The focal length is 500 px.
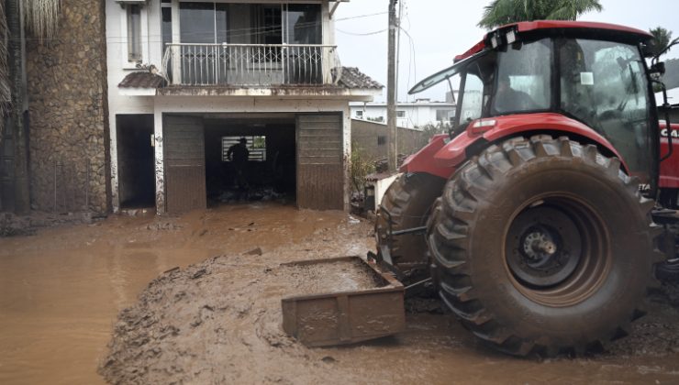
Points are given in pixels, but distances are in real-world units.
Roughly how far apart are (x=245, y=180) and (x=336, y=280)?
13152 mm

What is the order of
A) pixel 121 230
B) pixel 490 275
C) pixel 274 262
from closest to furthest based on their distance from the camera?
pixel 490 275, pixel 274 262, pixel 121 230

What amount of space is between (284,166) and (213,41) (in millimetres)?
5633

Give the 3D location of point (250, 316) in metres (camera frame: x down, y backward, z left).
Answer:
(1.03, -4.14, 0.74)

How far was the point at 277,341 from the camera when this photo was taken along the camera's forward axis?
3.55 metres

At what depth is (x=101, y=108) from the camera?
1166 cm

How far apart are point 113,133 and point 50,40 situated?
2.42 m

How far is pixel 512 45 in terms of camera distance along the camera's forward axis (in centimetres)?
395

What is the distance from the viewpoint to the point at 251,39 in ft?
41.4

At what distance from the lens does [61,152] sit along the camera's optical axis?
38.2 ft

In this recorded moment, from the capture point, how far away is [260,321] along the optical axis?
3982 millimetres

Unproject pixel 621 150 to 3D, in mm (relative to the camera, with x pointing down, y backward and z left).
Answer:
(-357, -4270, -2409)

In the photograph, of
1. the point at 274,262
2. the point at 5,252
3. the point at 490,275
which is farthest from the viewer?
the point at 5,252

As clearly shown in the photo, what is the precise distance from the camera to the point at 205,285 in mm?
5270

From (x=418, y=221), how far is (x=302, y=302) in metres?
1.60

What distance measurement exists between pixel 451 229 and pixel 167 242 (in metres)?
7.84

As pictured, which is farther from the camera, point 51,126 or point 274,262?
point 51,126

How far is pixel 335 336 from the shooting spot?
355cm

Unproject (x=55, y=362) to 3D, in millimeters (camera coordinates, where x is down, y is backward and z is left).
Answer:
(1331, -3910, 2221)

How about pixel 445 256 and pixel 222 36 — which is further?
pixel 222 36

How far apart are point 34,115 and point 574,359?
12.1 m

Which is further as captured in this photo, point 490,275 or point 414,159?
point 414,159

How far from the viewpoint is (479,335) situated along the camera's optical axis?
3324 millimetres
